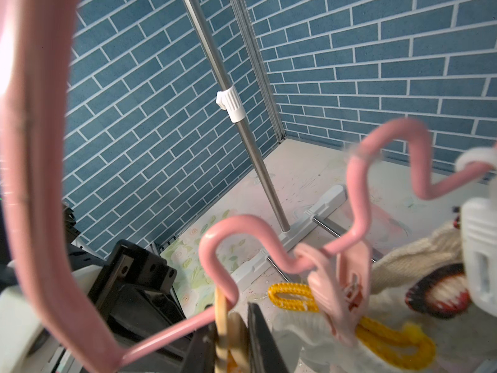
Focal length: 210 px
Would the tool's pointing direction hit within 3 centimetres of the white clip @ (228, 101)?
no
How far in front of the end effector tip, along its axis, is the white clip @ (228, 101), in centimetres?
31.4 centimetres or so.
